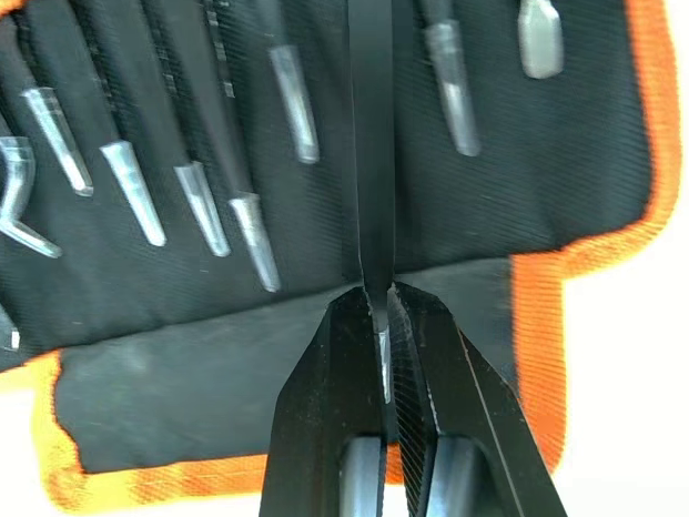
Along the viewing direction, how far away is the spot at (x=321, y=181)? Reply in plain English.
0.100 metres from the camera.
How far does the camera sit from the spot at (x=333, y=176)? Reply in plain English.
It's roughly 0.099 metres from the lens.
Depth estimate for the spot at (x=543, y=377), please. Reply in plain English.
The spot at (x=543, y=377) sits about 0.105 metres away.
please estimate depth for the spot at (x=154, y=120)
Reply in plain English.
Looks like 0.101 metres.
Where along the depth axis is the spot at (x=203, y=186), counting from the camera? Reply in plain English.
Approximately 0.105 metres.
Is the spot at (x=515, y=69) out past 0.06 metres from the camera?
yes
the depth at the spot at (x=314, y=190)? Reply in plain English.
Around 0.101 metres.
